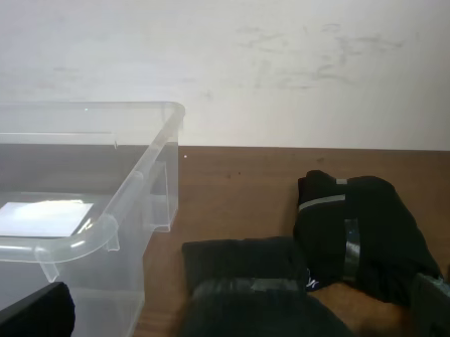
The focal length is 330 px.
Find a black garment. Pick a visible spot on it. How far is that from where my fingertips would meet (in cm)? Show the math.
Where the fingertips would meet: pixel (226, 299), depth ≈ 9.5 cm
Black garment: pixel (393, 257), depth ≈ 29.2 cm
Ahead = object depth - fingertip depth = 29.2 - 9.5 = 19.7 cm
Right of the fingertips ≈ 14.9 cm
Down from the fingertips ≈ 3.5 cm
Total distance = sqrt(ahead^2 + right^2 + down^2) = sqrt(19.7^2 + 14.9^2 + 3.5^2) = 24.9 cm
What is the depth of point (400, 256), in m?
0.293
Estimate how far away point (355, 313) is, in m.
0.294
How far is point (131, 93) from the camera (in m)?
0.594
